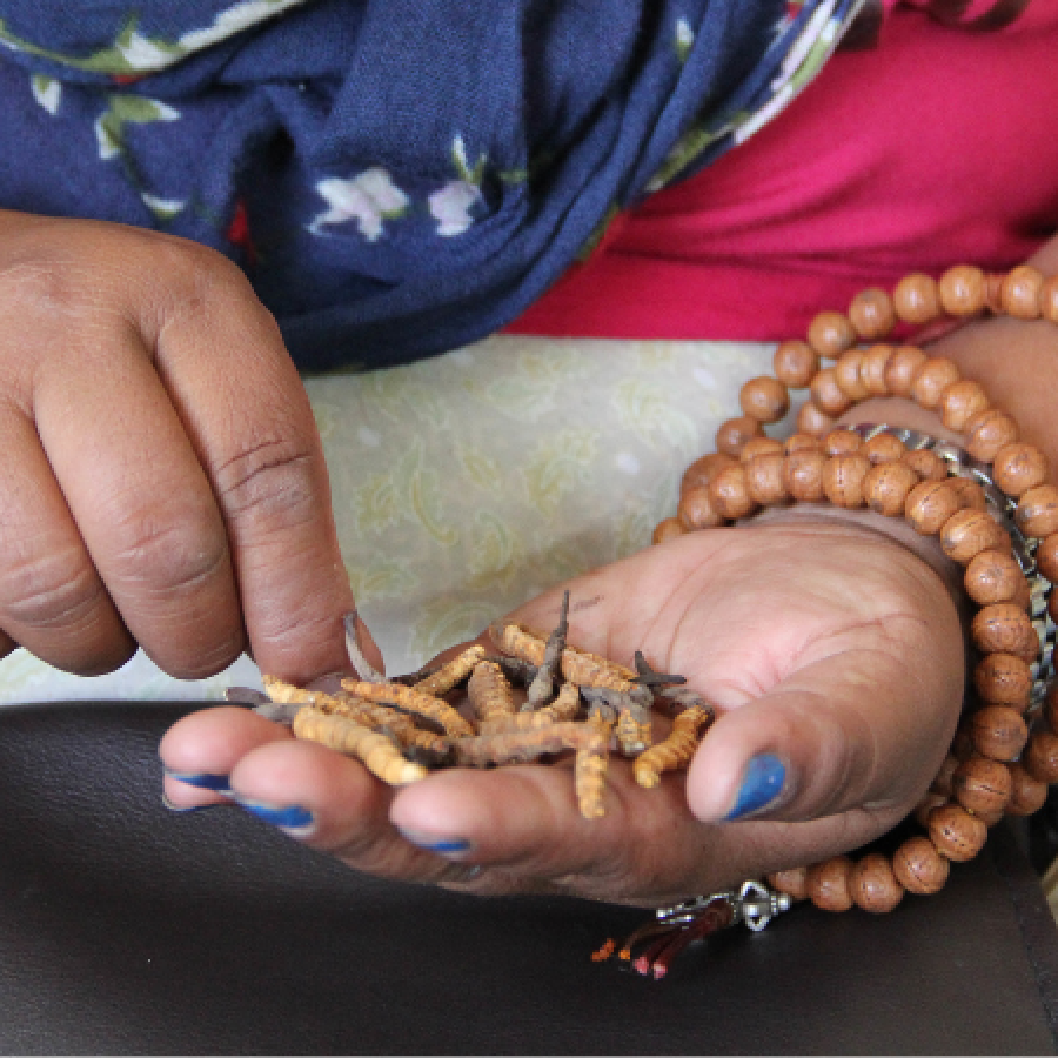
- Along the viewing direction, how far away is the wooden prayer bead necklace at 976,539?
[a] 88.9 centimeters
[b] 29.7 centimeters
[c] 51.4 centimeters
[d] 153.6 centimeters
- b
